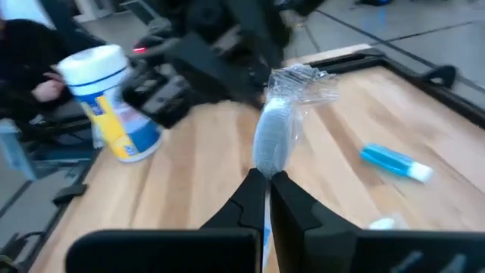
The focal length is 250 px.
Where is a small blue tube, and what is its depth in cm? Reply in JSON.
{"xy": [391, 160], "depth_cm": 36.3}
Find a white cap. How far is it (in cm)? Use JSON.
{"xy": [420, 173], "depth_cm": 33.7}
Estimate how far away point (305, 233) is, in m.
0.058
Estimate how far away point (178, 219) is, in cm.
37.3
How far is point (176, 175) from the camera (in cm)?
45.5
